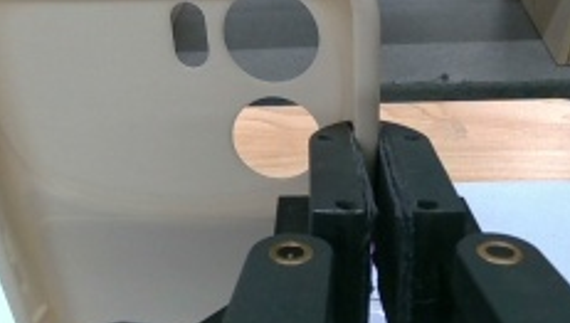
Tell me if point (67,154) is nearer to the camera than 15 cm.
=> Yes
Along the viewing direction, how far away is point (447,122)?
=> In camera coordinates, point (447,122) has a depth of 34.0 cm.
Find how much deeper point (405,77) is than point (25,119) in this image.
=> The front-to-back separation from point (25,119) back to point (405,77) is 130.7 cm.
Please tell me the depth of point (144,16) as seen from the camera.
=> The range from the camera to point (144,16) is 9.1 cm.
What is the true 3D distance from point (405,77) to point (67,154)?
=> In the real scene, point (405,77) and point (67,154) are separated by 137.4 cm, point to point.
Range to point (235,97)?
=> The picture puts point (235,97) at a depth of 9.5 cm.
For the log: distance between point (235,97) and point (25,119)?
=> The 3D distance between point (235,97) and point (25,119) comes to 4.0 cm.
